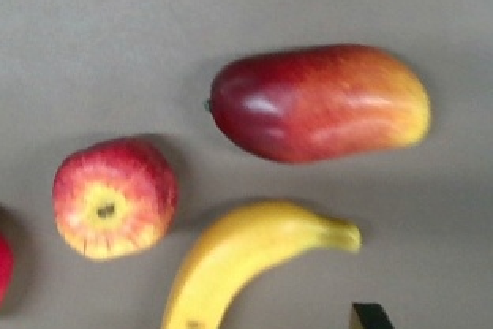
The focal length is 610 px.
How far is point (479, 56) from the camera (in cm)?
36.6
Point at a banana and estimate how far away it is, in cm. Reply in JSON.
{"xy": [256, 236], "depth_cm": 35.7}
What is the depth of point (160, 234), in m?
0.346
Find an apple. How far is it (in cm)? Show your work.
Pixel: (116, 185)
Opposite edges: (54, 213), (176, 182)
Apparent size = √((176 - 54)² + (213 - 182)²) = 126 px
Physical size ≈ 7.1 cm
Distance = focal length · physical size / apparent size = 610 · 7.1 / 126 = 34.4 cm
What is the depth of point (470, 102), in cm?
36.9
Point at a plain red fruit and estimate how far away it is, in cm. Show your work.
Pixel: (323, 102)
Opposite edges: (213, 117), (423, 89)
Apparent size = √((423 - 213)² + (117 - 89)²) = 212 px
Physical size ≈ 11.7 cm
Distance = focal length · physical size / apparent size = 610 · 11.7 / 212 = 33.7 cm
